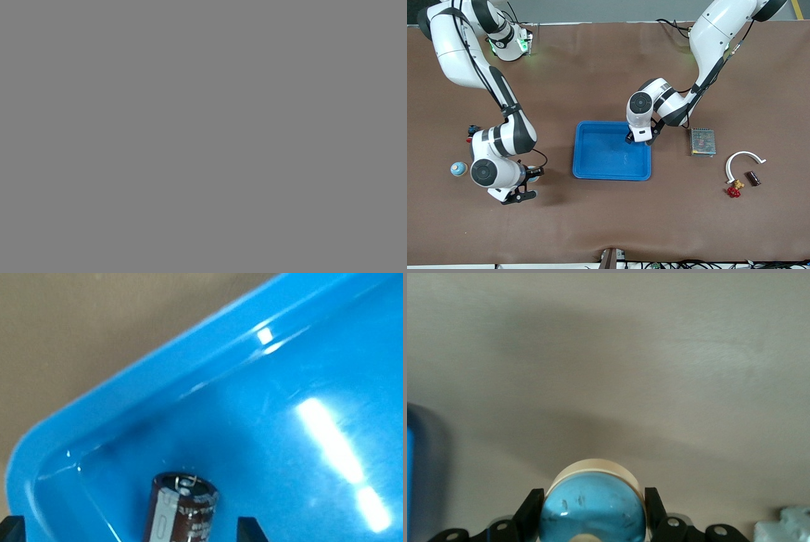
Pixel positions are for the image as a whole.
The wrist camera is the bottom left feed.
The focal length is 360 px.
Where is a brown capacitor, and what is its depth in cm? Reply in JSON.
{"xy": [179, 533], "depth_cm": 14.7}
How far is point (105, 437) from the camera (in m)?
0.171
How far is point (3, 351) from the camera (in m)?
0.180
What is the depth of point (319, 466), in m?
0.165
